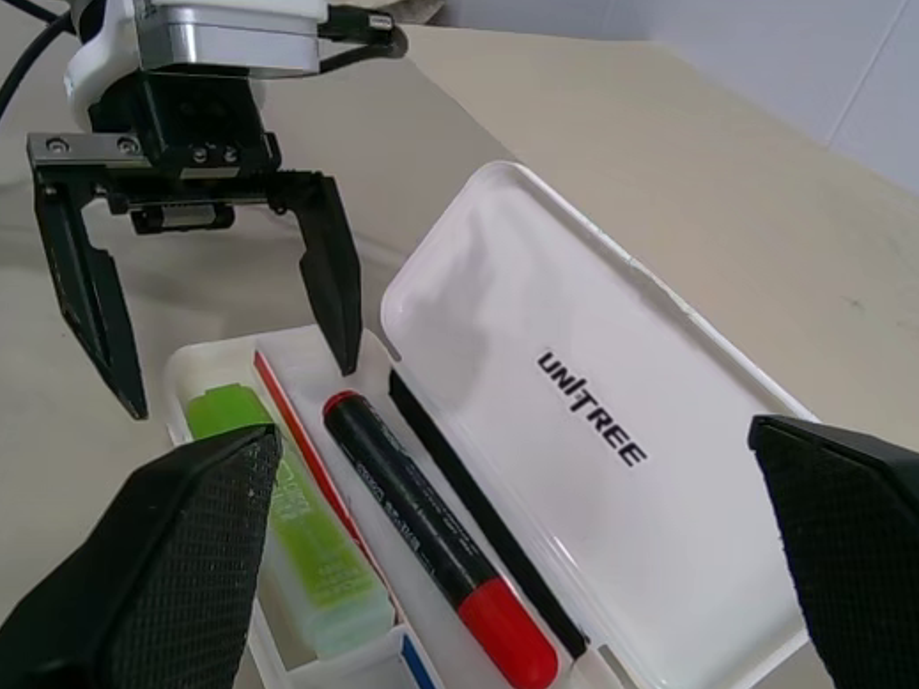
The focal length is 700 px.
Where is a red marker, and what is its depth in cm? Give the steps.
Position in the image: (459, 567)
Opposite edges: (332, 399), (547, 686)
Size in the image = sqrt((547 - 332)^2 + (686 - 399)^2) = 359 px
Actual size ≈ 12.6 cm
Depth = focal length * actual size / size in the image = 700 * 12.6 / 359 = 24.6 cm
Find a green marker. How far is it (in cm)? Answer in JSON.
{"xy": [337, 599], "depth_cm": 20.0}
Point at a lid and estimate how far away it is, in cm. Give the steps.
Position in the image: (592, 402)
Opposite edges: (513, 525), (718, 335)
Size in the image = sqrt((718 - 513)^2 + (525 - 335)^2) = 280 px
Actual size ≈ 9.4 cm
Depth = focal length * actual size / size in the image = 700 * 9.4 / 280 = 23.5 cm
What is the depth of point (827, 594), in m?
0.082
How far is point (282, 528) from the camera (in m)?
0.214
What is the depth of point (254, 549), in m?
0.093
